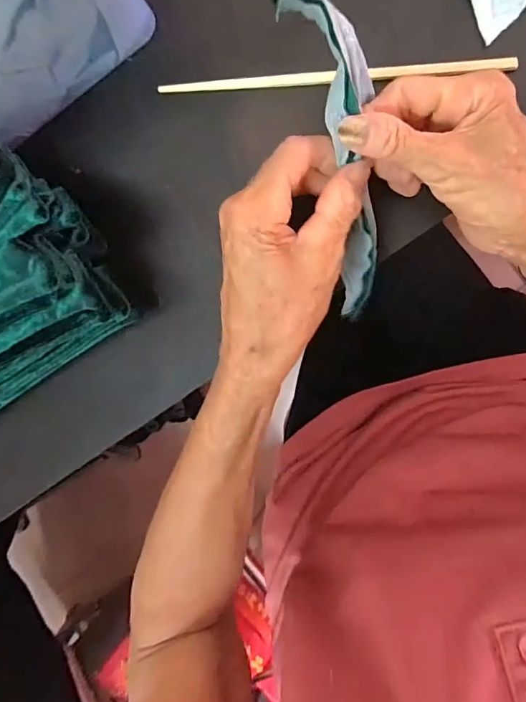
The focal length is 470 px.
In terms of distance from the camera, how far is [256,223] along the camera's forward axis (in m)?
0.213

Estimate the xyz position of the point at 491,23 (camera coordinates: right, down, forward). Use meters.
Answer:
(0.139, -0.201, 0.227)

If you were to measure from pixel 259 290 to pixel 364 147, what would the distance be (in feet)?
0.280

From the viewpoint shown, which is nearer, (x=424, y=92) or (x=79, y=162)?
(x=424, y=92)

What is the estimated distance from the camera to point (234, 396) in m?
0.257

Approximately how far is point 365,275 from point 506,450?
8.22 inches

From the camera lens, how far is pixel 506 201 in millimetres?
184

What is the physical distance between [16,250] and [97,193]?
0.125 meters

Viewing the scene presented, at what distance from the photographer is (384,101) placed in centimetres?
20.4

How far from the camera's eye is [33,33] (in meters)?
0.251

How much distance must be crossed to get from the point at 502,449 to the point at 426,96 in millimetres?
282

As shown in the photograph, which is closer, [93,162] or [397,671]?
[397,671]

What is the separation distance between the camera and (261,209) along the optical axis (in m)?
0.212

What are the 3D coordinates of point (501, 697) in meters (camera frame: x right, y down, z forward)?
(0.098, 0.130, 0.204)

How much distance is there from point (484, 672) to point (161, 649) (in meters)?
0.184

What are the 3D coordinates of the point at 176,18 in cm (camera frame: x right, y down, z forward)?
(-6.8, -26.7, 33.3)

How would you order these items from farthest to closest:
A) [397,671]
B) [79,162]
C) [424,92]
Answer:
1. [79,162]
2. [397,671]
3. [424,92]

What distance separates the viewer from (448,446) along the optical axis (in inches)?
15.26

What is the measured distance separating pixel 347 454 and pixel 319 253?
0.811 feet

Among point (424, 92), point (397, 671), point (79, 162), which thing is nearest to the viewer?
point (424, 92)

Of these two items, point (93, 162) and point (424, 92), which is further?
point (93, 162)

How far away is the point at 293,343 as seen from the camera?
0.759 ft

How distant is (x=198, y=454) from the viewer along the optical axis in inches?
11.41
